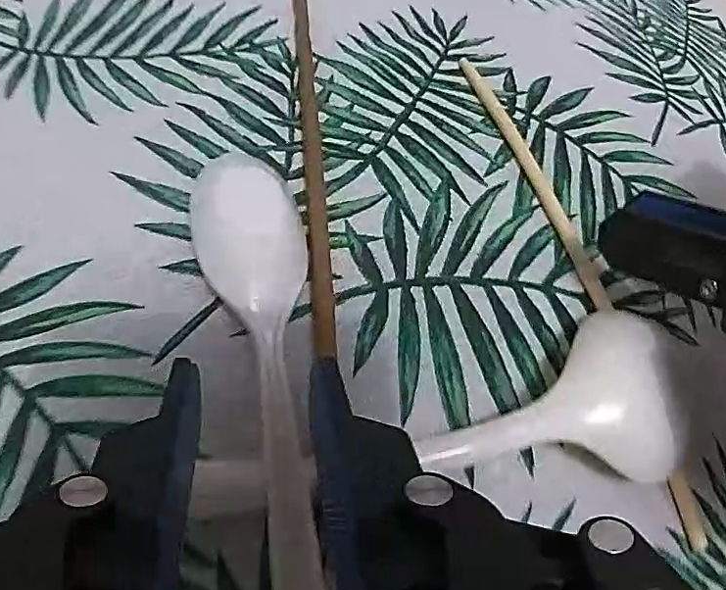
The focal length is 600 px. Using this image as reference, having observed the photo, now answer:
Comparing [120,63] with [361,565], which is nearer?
[361,565]

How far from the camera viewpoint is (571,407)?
149mm

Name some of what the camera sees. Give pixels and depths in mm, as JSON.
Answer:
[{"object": "white spoon", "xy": [259, 247], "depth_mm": 160}, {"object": "pale chopstick", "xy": [546, 192], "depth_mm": 199}, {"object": "dark chopstick", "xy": [314, 169], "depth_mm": 184}]

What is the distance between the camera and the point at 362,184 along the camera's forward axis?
0.617 ft

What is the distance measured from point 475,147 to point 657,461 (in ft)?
0.398

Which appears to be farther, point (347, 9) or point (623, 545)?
point (347, 9)

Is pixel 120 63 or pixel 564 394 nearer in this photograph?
pixel 564 394

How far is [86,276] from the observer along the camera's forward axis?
0.154 metres

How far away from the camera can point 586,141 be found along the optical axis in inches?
8.77

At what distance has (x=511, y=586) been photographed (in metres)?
0.067

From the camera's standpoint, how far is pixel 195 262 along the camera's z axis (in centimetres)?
16.4

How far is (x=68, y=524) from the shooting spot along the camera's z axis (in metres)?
0.071

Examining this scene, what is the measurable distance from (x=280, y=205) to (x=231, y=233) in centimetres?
1.7

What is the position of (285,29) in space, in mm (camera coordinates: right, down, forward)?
(-28, -101, 213)

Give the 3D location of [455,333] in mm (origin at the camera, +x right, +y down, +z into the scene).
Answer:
(27, 11, 173)

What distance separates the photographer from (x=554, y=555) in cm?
7.5

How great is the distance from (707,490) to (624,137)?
0.465 ft

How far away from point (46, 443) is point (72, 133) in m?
0.100
